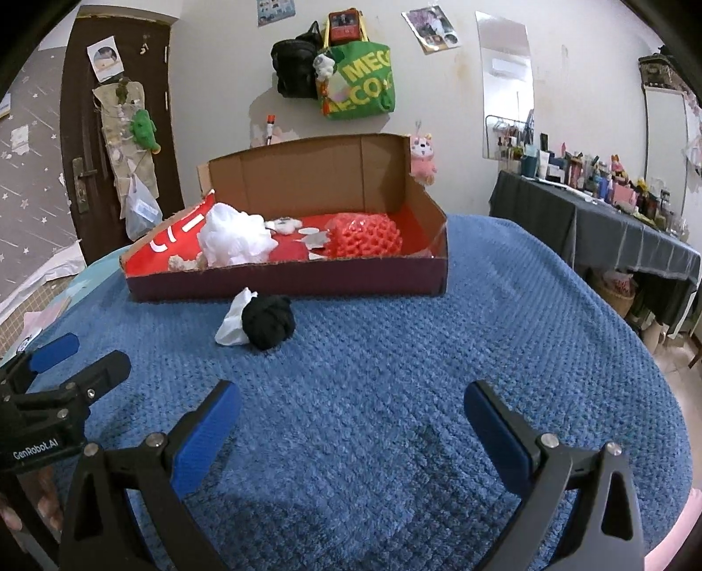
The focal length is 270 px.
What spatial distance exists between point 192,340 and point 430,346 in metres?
0.194

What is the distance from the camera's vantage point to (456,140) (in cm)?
112.4

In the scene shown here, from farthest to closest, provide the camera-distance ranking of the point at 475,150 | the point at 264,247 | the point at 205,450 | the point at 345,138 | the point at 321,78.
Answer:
the point at 475,150 > the point at 321,78 > the point at 345,138 > the point at 264,247 > the point at 205,450

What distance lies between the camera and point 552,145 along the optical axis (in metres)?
1.009

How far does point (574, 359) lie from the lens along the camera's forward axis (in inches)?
5.81

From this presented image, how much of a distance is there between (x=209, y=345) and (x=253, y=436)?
98 mm

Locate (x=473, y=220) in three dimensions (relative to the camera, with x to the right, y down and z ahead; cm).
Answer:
(21.5, -11.8, 43.6)

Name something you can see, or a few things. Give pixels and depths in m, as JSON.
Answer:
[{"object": "white cloth", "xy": [233, 323], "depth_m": 0.196}]

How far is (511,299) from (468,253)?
10.3 cm

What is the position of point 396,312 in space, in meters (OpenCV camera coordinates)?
(0.037, 0.022, 0.220)

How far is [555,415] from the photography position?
113 mm

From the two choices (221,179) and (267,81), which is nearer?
(221,179)

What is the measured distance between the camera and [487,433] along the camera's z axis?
7.9 centimetres

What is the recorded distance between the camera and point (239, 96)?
1.102 m

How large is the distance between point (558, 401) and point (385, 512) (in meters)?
0.124

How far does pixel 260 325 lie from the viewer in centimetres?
17.9

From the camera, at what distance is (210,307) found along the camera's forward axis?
24.1 cm
